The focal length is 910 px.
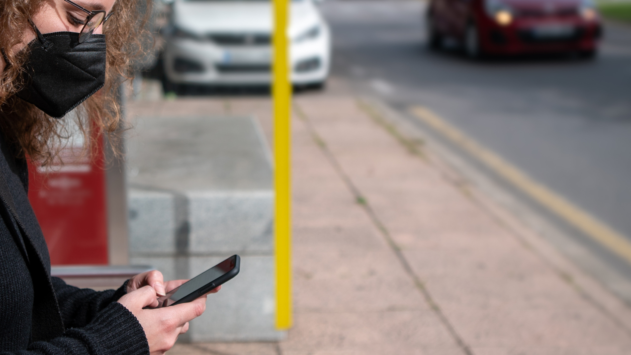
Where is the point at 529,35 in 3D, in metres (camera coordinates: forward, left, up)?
(13.65, -3.18, 2.11)

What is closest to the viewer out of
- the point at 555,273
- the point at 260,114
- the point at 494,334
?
the point at 494,334

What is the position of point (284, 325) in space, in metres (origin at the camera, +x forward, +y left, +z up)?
(3.65, 0.12, -0.59)

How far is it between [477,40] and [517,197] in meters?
7.95

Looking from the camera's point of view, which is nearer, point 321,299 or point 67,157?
point 67,157

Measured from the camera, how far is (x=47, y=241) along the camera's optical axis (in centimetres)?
329

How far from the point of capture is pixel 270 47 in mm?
10861

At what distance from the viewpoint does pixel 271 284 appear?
3661 millimetres

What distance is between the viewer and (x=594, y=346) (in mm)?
3842

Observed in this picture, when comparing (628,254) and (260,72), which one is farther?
(260,72)

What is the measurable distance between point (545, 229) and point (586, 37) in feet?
28.7

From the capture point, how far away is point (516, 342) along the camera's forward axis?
3838 mm

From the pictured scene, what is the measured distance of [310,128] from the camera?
8939mm

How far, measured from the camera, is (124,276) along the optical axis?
2.32m

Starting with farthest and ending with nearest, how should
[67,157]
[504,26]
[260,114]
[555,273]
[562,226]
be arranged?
[504,26]
[260,114]
[562,226]
[555,273]
[67,157]

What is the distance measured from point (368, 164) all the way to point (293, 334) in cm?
361

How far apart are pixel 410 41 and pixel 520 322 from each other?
48.1 ft

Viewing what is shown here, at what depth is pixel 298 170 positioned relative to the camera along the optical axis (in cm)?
699

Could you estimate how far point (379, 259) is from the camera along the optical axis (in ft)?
16.0

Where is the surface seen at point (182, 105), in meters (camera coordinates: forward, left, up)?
(7.90, 1.16, 0.63)

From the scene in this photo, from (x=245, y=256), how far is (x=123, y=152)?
100cm

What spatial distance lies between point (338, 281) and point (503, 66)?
968 cm

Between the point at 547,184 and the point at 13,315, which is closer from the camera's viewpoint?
the point at 13,315
